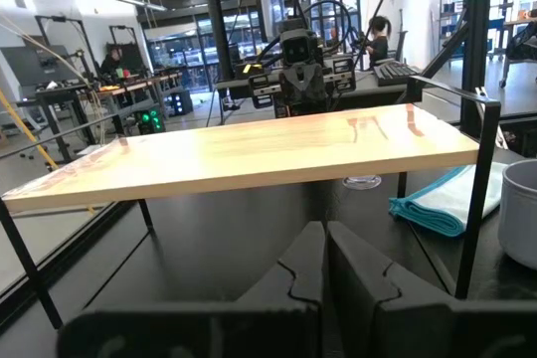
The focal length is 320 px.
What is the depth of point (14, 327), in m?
0.33
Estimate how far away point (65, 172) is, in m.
0.32
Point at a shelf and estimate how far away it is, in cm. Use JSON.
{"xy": [244, 154], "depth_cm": 29.9}
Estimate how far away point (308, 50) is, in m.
0.54
